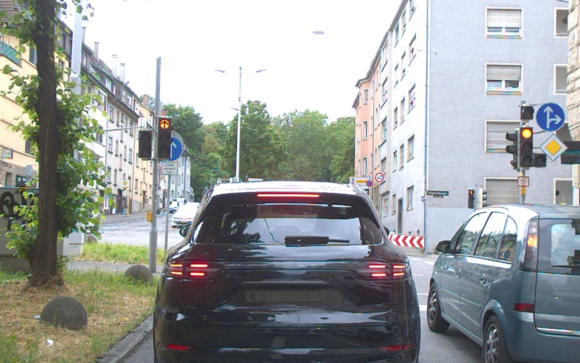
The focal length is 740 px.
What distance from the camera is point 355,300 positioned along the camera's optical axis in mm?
4855

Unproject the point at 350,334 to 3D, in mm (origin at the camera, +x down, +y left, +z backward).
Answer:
(958, -398, -4823)

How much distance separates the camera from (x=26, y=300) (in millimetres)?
9142

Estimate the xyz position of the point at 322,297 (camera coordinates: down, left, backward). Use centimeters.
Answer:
(73, -22, -483)

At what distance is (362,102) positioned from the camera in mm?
65645

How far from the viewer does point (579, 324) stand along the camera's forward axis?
20.0ft

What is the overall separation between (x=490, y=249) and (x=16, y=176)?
1810 inches

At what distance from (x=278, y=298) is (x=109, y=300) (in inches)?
216

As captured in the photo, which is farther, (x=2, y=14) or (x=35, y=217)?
(x=35, y=217)

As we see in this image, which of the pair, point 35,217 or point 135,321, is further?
point 35,217

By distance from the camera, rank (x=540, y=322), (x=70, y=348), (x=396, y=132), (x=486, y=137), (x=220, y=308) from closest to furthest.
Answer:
1. (x=220, y=308)
2. (x=540, y=322)
3. (x=70, y=348)
4. (x=486, y=137)
5. (x=396, y=132)

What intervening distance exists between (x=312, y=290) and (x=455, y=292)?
12.4 feet

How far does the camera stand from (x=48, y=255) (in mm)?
9850

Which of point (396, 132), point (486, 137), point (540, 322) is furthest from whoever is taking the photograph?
point (396, 132)

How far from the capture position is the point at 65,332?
7.51 meters

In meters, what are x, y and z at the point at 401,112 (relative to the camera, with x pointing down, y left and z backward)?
(-4.11, -7.00, -46.37)

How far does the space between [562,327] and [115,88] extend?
75644mm

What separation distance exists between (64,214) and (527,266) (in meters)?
6.38

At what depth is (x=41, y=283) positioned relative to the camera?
9737 mm

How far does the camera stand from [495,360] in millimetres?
6673

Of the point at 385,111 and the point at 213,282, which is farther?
the point at 385,111

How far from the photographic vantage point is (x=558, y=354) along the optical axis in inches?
244

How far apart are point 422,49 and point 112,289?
31289 mm
